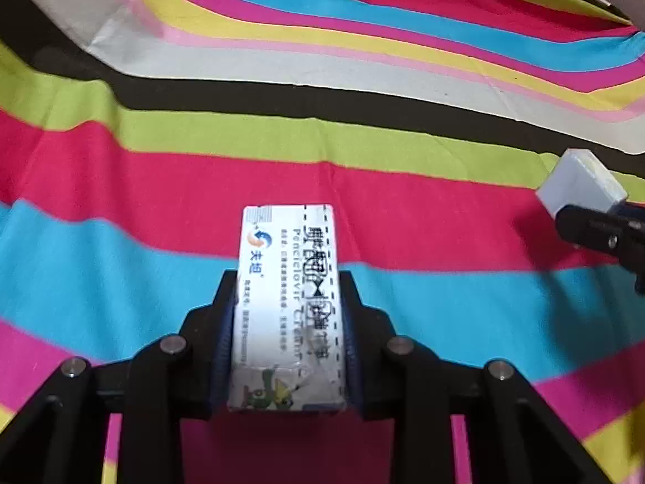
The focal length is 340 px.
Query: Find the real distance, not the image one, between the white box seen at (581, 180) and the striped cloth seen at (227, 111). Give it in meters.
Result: ~0.212 m.
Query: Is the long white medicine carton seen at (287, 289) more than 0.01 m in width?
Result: Yes.
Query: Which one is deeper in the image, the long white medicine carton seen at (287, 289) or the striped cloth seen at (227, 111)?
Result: The striped cloth.
